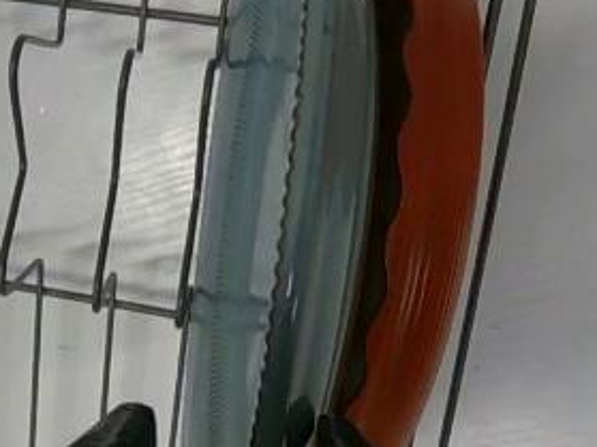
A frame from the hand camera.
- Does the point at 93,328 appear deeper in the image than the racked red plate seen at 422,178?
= yes
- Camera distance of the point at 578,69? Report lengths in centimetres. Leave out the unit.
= 31
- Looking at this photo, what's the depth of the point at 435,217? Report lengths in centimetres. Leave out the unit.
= 16
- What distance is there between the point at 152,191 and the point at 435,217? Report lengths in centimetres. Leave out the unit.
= 19
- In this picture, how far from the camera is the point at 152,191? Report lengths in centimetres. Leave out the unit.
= 34
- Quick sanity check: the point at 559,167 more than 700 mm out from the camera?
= no
